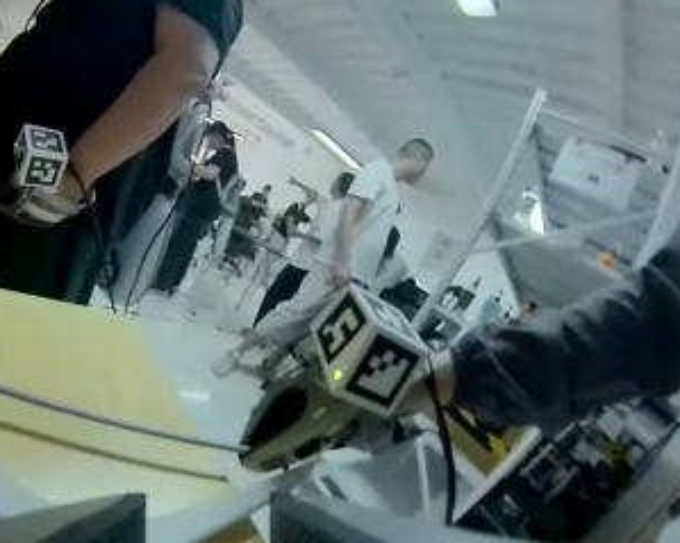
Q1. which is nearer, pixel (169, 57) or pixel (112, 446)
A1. Pixel (112, 446) is closest.

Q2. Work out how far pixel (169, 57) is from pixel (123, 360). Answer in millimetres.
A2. I'd say 490 mm.

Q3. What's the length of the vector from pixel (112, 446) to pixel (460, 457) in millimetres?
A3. Somewhere around 1381 mm.

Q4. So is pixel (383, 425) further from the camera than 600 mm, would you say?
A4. Nope.

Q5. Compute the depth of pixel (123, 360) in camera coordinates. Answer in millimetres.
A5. Roughly 336 mm.

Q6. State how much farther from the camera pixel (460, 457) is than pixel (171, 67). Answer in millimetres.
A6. 795 mm.

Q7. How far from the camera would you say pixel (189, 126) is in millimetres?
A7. Roughly 714 mm.

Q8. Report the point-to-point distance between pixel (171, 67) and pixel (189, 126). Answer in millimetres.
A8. 239 mm or so.

